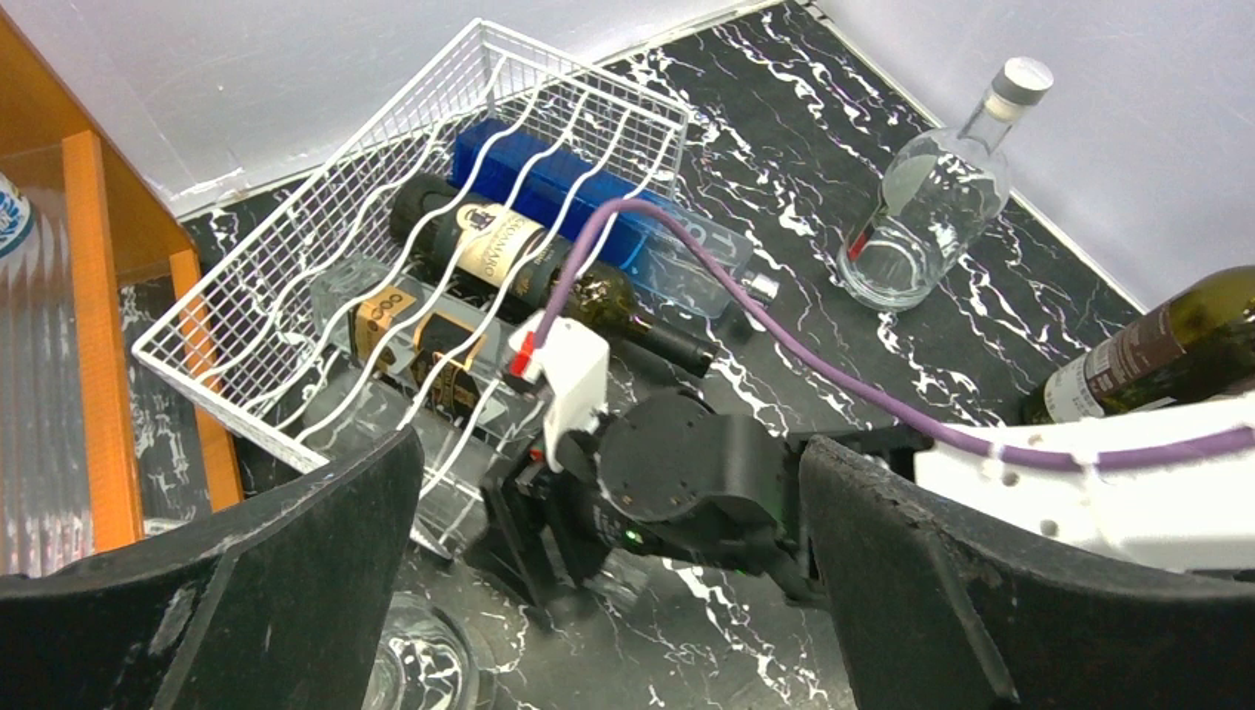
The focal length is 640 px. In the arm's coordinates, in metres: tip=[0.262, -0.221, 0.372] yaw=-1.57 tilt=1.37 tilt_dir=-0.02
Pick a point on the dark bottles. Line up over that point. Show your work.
Dark bottles: pixel (511, 259)
Going straight down, the gripper lands at: (567, 615)
Offset right in the image ≈ -0.055 m
Offset up in the image ≈ 0.255 m
Image right, in the arm's axes = (cos(yaw), sin(yaw)) = (cos(-1.57), sin(-1.57)) = (0.001, -1.000)
Image up, in the arm's axes = (-sin(yaw), cos(yaw)) = (1.000, 0.001)
Move = offset right × image right + offset up × image up = -0.055 × (0.001, -1.000) + 0.255 × (1.000, 0.001) = (0.255, 0.055) m
Goal = tip + move = (0.262, -0.221) + (0.255, 0.055) = (0.517, -0.166) m
Length of the move = √(0.255² + 0.055²) = 0.261 m
Lined up before moving (within 0.02 m)? 0.261 ≥ 0.02, so no
